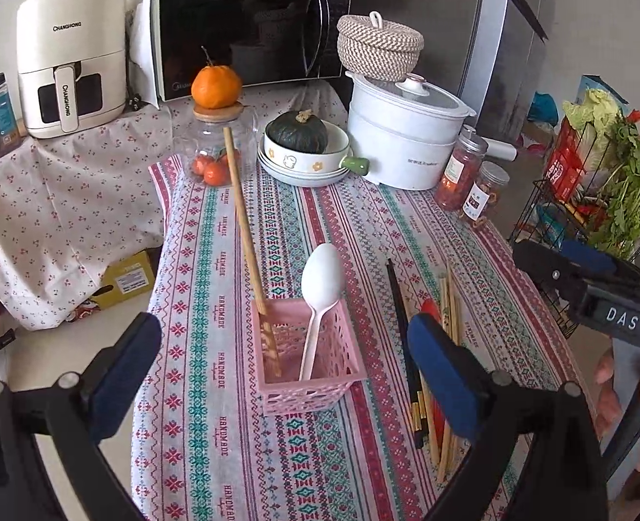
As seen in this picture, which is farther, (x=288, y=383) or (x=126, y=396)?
(x=288, y=383)

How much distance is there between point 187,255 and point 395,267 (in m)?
0.28

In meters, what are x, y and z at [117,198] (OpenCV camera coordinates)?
(-0.424, -0.123, 0.517)

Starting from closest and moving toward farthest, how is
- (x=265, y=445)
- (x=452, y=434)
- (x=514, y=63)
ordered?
(x=265, y=445)
(x=452, y=434)
(x=514, y=63)

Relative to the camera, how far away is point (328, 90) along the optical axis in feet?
2.32

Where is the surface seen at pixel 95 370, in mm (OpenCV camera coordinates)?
(-63, 34, 65)

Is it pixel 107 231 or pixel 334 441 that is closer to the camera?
pixel 334 441

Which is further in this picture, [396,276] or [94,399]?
[396,276]

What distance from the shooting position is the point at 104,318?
0.57 m

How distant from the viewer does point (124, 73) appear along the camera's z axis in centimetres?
40.4

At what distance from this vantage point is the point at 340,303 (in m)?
0.24

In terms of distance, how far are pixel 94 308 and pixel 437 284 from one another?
0.72m

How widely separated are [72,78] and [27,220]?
30.1 centimetres

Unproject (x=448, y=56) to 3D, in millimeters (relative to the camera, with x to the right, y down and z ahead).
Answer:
(340, -489, 572)

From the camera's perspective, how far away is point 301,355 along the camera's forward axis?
297 millimetres

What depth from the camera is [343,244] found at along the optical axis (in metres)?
0.43

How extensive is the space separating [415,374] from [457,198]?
0.35m

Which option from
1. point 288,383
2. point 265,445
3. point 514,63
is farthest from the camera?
point 514,63

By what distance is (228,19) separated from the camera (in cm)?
39.0

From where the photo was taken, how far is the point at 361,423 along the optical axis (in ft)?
0.87

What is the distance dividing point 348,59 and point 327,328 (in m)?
0.47

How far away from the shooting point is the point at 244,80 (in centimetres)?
51.0

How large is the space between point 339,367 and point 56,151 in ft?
1.89
